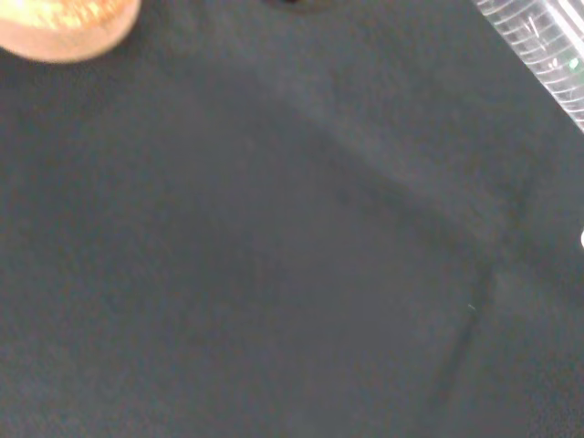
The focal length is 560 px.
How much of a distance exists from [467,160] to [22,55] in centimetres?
23.0

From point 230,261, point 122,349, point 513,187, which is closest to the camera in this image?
point 122,349

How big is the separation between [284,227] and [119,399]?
10.5 cm

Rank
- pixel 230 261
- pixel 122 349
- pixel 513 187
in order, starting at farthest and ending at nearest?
pixel 513 187
pixel 230 261
pixel 122 349

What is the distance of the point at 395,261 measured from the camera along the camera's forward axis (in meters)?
0.29

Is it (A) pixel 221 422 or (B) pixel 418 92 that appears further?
(B) pixel 418 92

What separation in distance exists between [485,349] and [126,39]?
238mm

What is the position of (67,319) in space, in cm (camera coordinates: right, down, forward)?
(-9.4, 4.1, 23.2)

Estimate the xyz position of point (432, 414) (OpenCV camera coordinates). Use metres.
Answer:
(0.069, 0.097, 0.280)

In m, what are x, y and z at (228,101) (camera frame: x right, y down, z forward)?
(-0.032, -0.058, 0.273)

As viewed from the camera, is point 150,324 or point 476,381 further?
point 476,381

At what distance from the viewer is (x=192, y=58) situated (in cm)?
27.0

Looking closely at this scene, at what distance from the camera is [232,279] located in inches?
10.17

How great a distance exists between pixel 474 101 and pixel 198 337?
205 millimetres

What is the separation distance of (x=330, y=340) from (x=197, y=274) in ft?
0.24

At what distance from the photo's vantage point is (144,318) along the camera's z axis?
0.795 feet

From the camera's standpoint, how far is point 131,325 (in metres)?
0.24

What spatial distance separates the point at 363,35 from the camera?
30.6cm

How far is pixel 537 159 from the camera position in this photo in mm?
333

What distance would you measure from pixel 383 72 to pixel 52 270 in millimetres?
195

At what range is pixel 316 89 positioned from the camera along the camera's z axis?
0.29m

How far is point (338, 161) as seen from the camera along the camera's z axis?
0.944 ft

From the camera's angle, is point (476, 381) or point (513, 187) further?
point (513, 187)
